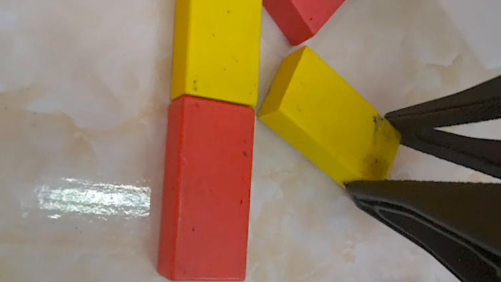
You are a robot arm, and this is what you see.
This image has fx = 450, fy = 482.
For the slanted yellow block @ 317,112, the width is 32 mm.
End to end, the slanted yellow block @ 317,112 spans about 62 mm.
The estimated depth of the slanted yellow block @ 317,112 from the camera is 176 mm.
